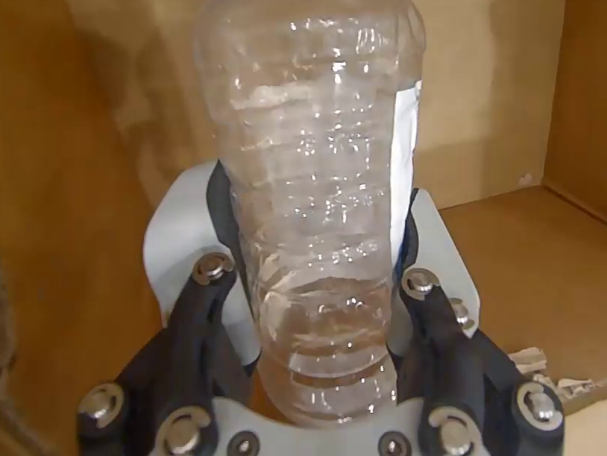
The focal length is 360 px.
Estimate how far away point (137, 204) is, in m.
0.207
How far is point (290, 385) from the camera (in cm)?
11.5
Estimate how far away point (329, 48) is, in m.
0.080
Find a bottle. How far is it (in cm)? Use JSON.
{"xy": [308, 46], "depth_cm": 7.9}
